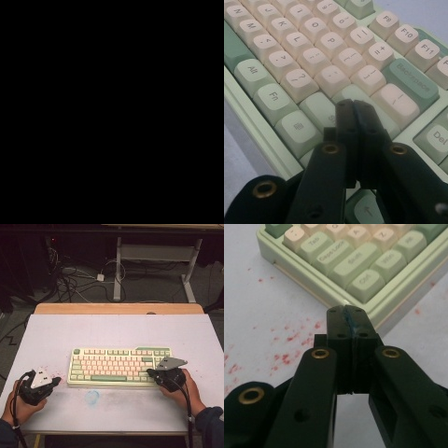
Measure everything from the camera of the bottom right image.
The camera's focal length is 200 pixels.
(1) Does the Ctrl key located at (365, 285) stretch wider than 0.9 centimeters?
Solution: yes
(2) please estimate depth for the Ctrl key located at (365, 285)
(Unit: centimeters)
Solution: Around 13.5 centimeters.
